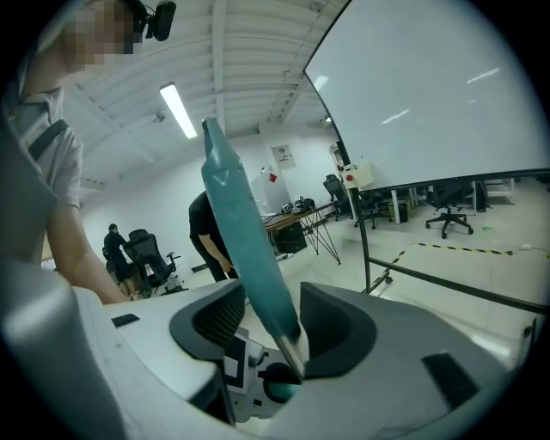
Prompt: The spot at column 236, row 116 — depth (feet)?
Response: It's 7.3 feet away.

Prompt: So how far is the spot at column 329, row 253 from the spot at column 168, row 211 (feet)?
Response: It's about 10.5 feet.

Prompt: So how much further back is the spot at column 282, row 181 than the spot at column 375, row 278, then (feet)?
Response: 5.0 feet.

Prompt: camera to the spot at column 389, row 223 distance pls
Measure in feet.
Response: 5.6 feet or so.

